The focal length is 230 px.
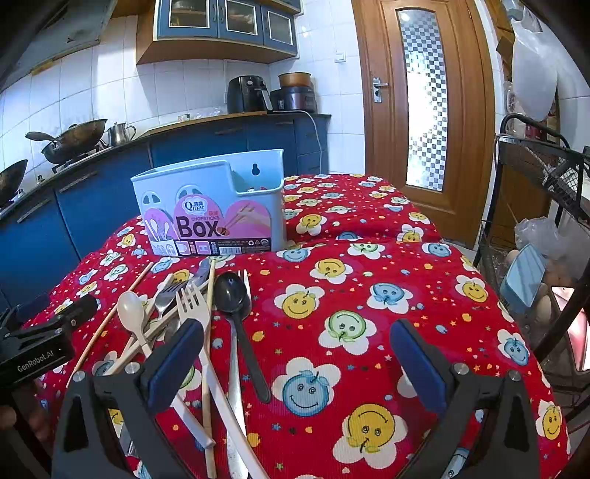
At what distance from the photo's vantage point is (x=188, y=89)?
100.1 centimetres

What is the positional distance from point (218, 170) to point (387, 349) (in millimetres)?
213

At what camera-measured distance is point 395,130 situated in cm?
117.2

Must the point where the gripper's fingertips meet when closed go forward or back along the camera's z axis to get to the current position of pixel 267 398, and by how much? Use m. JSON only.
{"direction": "back", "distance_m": 0.021}

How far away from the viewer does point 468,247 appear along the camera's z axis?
122.3 cm

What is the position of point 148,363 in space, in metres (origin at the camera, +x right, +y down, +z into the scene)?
(-0.054, 0.039, 0.063)

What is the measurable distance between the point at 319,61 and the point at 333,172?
0.888 metres

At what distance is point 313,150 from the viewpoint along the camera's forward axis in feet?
4.582

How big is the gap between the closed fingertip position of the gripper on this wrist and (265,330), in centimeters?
3.8

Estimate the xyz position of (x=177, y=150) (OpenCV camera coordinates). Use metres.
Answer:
(-0.446, -0.397, 0.704)

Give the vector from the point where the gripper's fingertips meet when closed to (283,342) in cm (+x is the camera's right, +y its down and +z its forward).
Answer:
(-0.9, 2.2, 1.5)

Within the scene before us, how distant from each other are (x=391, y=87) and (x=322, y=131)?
585 millimetres

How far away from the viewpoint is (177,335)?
8.3 cm

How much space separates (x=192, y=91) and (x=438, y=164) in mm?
1607

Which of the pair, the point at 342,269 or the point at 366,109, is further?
the point at 366,109

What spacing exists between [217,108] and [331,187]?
1.308 m

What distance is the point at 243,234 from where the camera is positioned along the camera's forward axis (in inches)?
9.62

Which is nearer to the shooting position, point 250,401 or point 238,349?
point 250,401

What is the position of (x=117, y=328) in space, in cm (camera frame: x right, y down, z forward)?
(-17.0, 6.9, 15.8)

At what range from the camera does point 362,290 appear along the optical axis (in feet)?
0.595

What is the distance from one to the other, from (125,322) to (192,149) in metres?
0.812

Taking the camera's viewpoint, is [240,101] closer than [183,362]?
No

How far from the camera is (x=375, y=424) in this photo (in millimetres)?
89

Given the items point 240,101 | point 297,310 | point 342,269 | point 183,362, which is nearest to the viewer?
point 183,362

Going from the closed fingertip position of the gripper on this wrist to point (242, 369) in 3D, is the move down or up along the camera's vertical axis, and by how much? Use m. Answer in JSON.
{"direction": "down", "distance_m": 0.036}

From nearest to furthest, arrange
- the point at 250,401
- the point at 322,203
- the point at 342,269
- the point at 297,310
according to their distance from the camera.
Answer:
the point at 250,401, the point at 297,310, the point at 342,269, the point at 322,203

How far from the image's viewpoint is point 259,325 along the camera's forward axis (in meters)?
0.160
